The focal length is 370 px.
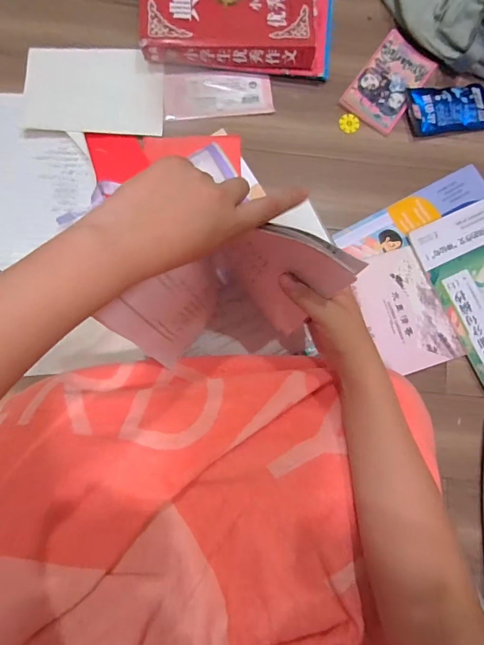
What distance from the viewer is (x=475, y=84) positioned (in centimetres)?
60.7

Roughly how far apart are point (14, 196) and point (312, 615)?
637 mm

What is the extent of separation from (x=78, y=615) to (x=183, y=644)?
115mm

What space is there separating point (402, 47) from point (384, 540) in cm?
70.4

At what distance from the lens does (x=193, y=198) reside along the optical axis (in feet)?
0.857

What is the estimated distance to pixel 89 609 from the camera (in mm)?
319

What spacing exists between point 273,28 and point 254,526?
2.194 ft

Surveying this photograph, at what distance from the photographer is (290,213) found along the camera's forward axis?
1.342 ft

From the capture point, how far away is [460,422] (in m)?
0.530

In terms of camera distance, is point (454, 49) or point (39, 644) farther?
point (454, 49)

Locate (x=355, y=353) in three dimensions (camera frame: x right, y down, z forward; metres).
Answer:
(0.105, 0.028, 0.344)

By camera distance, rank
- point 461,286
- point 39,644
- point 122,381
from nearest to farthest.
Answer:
point 39,644
point 122,381
point 461,286

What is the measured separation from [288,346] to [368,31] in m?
0.564

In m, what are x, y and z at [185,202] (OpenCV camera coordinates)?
(-0.040, -0.084, 0.259)

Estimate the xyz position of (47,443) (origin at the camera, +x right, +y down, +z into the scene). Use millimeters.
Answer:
(-196, 122, 375)

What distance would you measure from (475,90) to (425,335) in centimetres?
41.5

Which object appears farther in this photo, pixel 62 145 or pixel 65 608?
pixel 62 145

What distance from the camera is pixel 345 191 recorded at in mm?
563

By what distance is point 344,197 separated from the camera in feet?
1.844

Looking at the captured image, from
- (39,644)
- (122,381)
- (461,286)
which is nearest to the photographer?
(39,644)

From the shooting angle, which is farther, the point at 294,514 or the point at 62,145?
the point at 62,145

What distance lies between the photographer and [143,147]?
0.560 meters

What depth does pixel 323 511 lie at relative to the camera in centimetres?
35.7
